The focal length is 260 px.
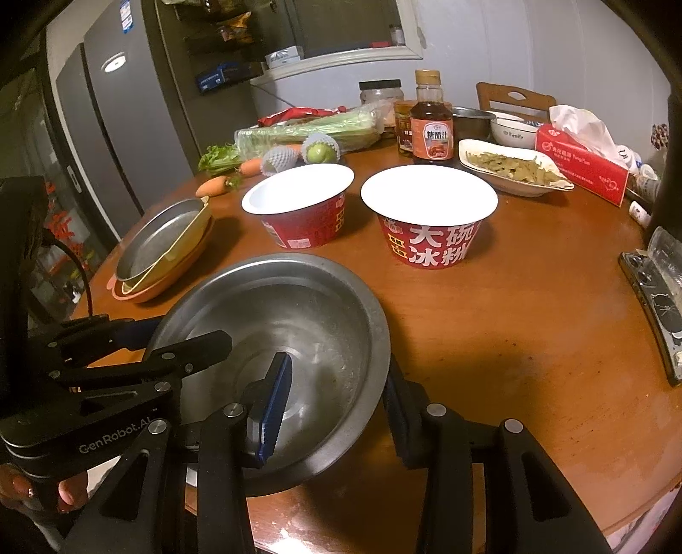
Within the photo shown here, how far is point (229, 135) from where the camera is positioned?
3.322 ft

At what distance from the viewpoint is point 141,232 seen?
28.1 cm

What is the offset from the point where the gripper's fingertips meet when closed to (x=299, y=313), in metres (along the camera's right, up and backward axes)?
(-0.025, 0.022, -0.041)

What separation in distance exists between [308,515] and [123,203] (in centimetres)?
157.9

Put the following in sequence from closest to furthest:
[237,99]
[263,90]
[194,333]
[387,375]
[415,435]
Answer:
[415,435], [387,375], [194,333], [237,99], [263,90]

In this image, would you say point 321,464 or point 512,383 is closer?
point 321,464

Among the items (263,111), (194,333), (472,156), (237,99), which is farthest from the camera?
(263,111)

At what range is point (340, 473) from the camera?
0.365ft

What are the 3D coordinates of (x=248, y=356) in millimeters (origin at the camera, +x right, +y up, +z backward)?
(-60, -44, -169)

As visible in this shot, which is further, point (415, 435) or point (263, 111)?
point (263, 111)

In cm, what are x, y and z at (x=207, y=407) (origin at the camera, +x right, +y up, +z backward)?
(-8.1, -7.3, -14.0)

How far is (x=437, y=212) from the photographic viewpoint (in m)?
0.214

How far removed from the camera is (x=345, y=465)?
114mm

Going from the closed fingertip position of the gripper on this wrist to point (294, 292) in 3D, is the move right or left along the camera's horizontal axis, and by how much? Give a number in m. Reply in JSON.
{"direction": "left", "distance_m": 0.028}

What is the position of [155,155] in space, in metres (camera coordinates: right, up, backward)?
(-0.744, 0.560, -0.786)

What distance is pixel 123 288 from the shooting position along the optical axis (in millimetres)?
224

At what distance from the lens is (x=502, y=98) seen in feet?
2.425

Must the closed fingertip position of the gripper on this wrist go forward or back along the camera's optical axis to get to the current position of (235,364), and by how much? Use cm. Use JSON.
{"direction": "forward", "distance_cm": 3.6}

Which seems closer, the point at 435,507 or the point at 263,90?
the point at 435,507

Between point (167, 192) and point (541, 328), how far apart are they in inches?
49.97

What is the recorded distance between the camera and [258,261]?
169 millimetres

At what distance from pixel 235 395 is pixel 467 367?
5.68 inches

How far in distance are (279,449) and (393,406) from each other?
7.6cm

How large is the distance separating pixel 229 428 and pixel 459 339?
139 millimetres

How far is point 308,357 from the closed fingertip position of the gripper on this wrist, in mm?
36

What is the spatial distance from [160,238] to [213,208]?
121 millimetres

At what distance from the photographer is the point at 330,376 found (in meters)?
0.147
